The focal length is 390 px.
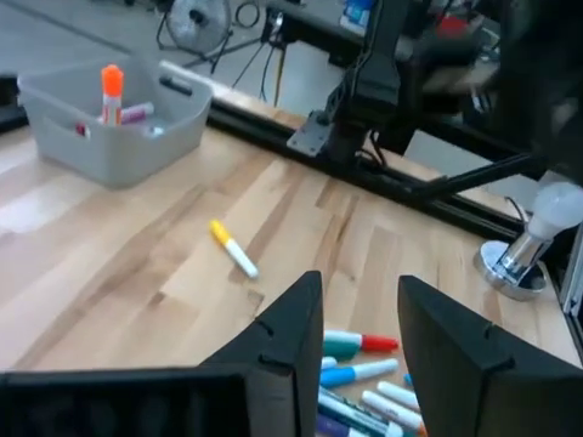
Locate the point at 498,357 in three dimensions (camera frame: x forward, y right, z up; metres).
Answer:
(0.060, 0.033, -0.022)

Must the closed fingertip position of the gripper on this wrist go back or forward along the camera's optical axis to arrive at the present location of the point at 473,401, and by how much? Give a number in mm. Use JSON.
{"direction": "back", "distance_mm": 46}

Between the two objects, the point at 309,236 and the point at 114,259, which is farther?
the point at 309,236

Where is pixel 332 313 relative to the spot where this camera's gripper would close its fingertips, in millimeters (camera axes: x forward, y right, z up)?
(285, 21, -76)

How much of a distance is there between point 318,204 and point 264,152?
0.457ft

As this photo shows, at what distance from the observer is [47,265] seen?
0.360 meters

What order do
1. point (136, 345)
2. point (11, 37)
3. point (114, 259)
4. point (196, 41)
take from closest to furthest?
point (136, 345) < point (114, 259) < point (11, 37) < point (196, 41)

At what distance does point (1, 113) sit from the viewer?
491 millimetres

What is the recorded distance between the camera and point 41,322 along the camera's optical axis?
31.6cm

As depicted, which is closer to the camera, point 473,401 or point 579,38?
point 473,401

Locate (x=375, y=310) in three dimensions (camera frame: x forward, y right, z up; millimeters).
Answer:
(410, 90, -97)

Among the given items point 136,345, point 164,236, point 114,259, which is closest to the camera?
point 136,345

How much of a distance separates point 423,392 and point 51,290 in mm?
341

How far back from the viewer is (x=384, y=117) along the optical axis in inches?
21.45

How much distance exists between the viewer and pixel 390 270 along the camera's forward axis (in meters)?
0.470

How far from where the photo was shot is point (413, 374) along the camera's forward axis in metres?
0.090

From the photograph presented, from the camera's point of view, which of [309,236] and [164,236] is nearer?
[164,236]

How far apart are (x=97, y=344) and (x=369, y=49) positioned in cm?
46.0

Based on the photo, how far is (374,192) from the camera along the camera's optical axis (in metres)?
0.605

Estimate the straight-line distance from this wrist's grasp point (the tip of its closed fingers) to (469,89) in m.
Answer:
0.202

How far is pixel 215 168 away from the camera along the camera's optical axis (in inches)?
21.66

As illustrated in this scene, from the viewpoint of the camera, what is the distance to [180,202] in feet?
1.553

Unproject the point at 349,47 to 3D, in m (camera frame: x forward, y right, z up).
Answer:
(0.842, 0.126, 0.368)

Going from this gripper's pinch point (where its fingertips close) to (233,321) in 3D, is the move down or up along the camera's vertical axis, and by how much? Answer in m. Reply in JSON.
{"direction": "down", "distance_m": 0.072}

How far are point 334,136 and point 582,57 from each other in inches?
15.87

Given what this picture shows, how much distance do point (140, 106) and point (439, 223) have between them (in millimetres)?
469

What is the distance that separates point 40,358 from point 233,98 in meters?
0.550
